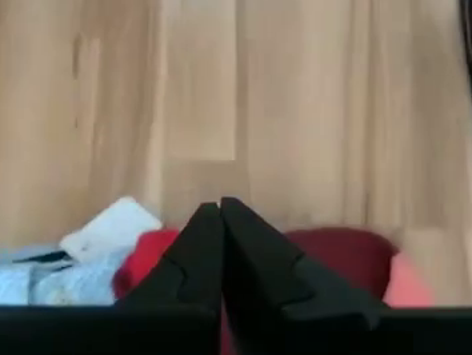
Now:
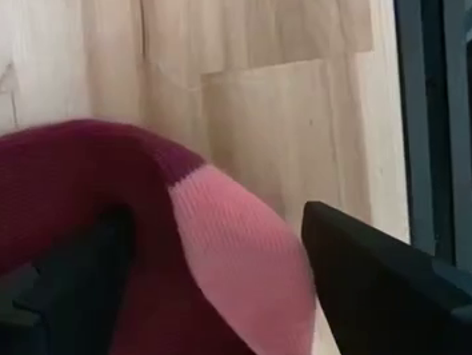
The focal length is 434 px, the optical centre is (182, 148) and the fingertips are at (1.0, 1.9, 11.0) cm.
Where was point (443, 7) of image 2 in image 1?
out of view
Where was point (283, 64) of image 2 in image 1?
[429, 229]
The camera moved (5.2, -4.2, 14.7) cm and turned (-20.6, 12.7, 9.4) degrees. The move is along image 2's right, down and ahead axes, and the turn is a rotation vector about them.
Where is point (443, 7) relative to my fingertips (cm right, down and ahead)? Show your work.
In image 1: out of view, so can't triangulate
Depth by eye ≈ 10.6 cm
Right of the camera = (x − centre x) × depth ÷ focal length = (443 − 182) × 10.6 ÷ 434 = 6.4 cm
Down from the camera = (y − centre y) × depth ÷ focal length = (7 − 148) × 10.6 ÷ 434 = -3.4 cm
From the fingertips = (right, down, depth) − fingertips = (6.4, -3.4, 10.6) − (1.0, 1.9, 11.0) = (5.4, -5.3, -0.4) cm
Would closing now pinch that exact spot? no
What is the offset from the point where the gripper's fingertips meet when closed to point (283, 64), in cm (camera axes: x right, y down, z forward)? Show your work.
In image 1: (429, 229)
Lens distortion: small, but the parallax is too slight for a reliable depth
Depth by eye ≈ 10.2 cm
Right of the camera = (x − centre x) × depth ÷ focal length = (283 − 182) × 10.2 ÷ 434 = 2.4 cm
Down from the camera = (y − centre y) × depth ÷ focal length = (64 − 148) × 10.2 ÷ 434 = -2.0 cm
From the fingertips = (right, down, depth) − fingertips = (2.4, -2.0, 10.2) − (1.0, 1.9, 11.0) = (1.4, -3.9, -0.8) cm
Would closing now pinch that exact spot? no
